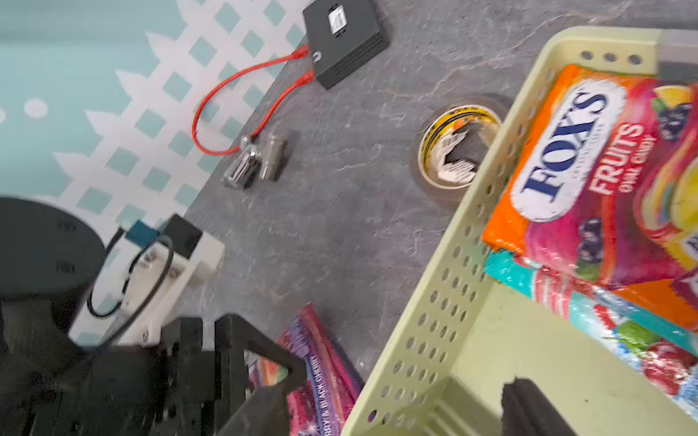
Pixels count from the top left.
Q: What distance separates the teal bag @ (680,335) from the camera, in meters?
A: Approximately 0.168 meters.
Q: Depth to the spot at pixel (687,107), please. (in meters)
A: Approximately 0.192 meters.
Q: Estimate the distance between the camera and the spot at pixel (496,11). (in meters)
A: Approximately 0.402 meters.
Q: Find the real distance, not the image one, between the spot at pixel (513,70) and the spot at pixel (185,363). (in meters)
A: Approximately 0.349 meters.
